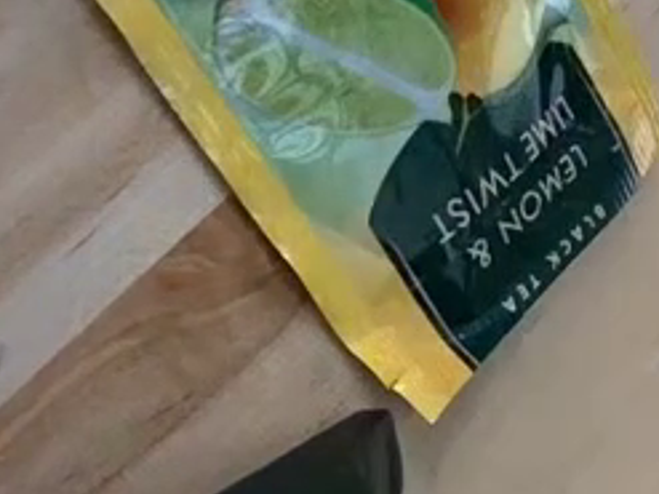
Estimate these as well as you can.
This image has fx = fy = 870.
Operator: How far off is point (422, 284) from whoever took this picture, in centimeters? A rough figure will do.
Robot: 10
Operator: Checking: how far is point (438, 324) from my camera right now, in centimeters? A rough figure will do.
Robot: 10
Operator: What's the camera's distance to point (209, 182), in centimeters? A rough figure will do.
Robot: 9
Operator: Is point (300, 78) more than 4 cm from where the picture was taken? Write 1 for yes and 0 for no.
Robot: 1
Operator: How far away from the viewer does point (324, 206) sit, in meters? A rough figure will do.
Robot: 0.10
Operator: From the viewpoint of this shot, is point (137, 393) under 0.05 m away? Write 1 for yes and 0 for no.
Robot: 0
